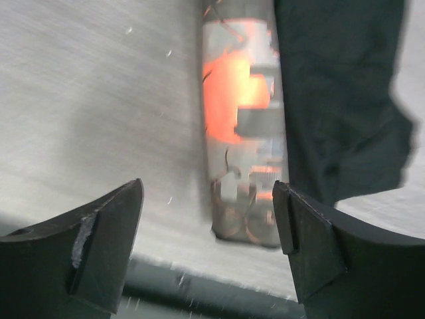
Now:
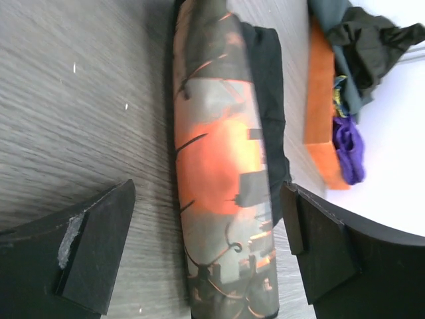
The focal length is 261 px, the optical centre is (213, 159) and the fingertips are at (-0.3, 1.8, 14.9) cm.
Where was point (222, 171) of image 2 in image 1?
[222, 103]
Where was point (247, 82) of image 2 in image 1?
[250, 20]
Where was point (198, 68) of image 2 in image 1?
[204, 14]
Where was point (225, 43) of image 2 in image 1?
out of view
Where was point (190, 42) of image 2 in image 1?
out of view
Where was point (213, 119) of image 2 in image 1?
[215, 58]
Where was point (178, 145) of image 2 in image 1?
[202, 81]
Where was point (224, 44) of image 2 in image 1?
out of view
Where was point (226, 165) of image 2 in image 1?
[226, 99]
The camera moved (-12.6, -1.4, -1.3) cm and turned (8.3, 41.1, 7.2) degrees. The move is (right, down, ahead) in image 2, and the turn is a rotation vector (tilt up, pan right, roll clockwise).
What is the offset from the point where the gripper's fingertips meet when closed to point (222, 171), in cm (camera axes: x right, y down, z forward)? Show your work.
Same point in image 1: (222, 103)
Lens distortion: small
Without the rotation = (222, 103) rotated by (-8.3, -41.1, -7.2) degrees = (-4, 146)
Parallax in x = -4 - 222 = -226 px
Pixels from centre = -4 - 213 = -217 px
Depth = (focal length * move right - pixels from centre * move ahead) / parallax = (261 * (-12.6) - (-217) * (-1.3)) / (-226) = (-3288.6 - 282.1) / (-226) = -3570.7 / (-226) = 15.8 cm
Right of the camera = (x - centre x) * depth / focal length = (222 - 213) * 15.8 / 261 = 0.5 cm
Down from the camera = (y - centre y) * depth / focal length = (171 - 159) * 15.8 / 261 = 0.7 cm
From the fingertips = (right, down, depth) - fingertips = (0.5, 0.7, 15.8) - (-0.3, 1.8, 14.9) = (0.8, -1.1, 0.9) cm
Between the fingers? maybe
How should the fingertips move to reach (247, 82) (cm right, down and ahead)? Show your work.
Same point in image 1: (250, 20)
Lens distortion: small
Without the rotation = (250, 20) rotated by (-8.3, -41.1, -7.2) degrees = (28, 54)
Parallax in x = 28 - 247 = -219 px
Pixels from centre = 28 - 213 = -185 px
Depth = (focal length * move right - pixels from centre * move ahead) / parallax = (261 * (-12.6) - (-185) * (-1.3)) / (-219) = (-3288.6 - 240.5) / (-219) = -3529.1 / (-219) = 16.1 cm
Right of the camera = (x - centre x) * depth / focal length = (247 - 213) * 16.1 / 261 = 2.1 cm
Down from the camera = (y - centre y) * depth / focal length = (82 - 159) * 16.1 / 261 = -4.7 cm
From the fingertips = (right, down, depth) - fingertips = (2.1, -4.7, 16.1) - (-0.3, 1.8, 14.9) = (2.4, -6.5, 1.2) cm
Between the fingers? no
